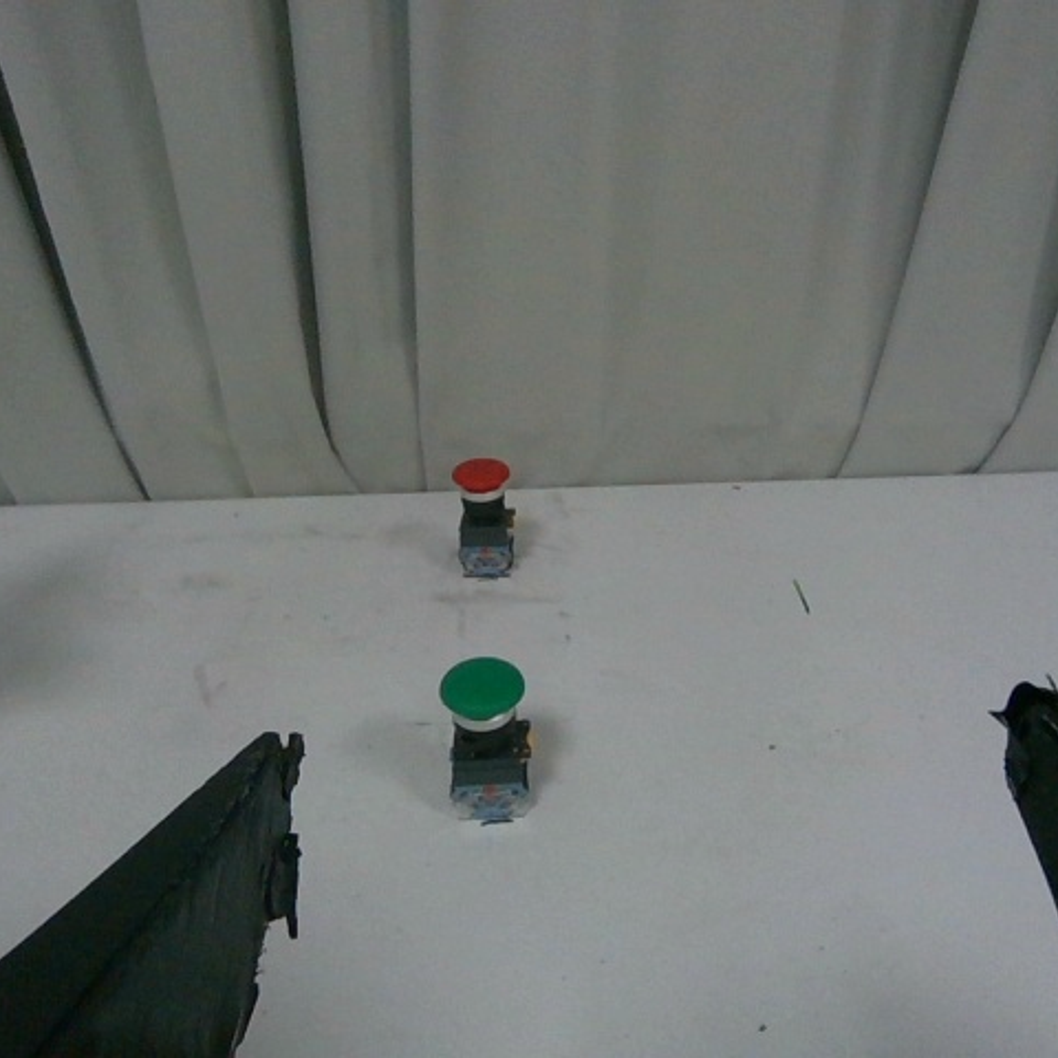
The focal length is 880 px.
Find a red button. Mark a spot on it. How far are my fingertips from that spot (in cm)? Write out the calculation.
Where the fingertips would meet: pixel (614, 736), depth ≈ 10.0 cm
Red button: pixel (479, 474), depth ≈ 57.4 cm
Forward = object depth - fingertip depth = 57.4 - 10.0 = 47.4 cm
Right of the fingertips ≈ -5.1 cm
Down from the fingertips ≈ -6.5 cm
Distance = √(forward² + right² + down²) = √(47.4² + (-5.1)² + (-6.5)²) = 48.1 cm
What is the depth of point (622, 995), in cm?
34.6
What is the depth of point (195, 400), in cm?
64.4
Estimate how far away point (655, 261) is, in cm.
59.1
